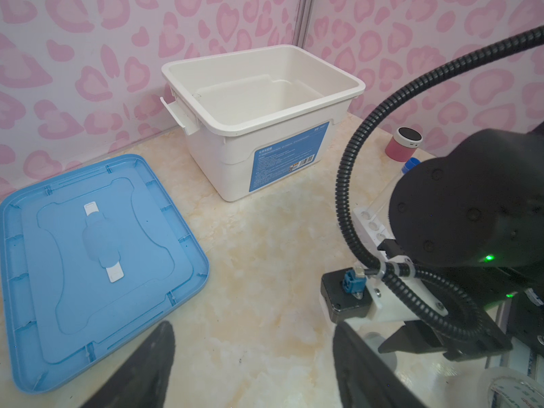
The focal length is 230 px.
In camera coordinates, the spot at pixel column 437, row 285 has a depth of 7.3 inches.
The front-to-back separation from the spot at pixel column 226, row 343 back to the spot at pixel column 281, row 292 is 2.2 inches.
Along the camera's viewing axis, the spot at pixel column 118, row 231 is 14.3 inches out.
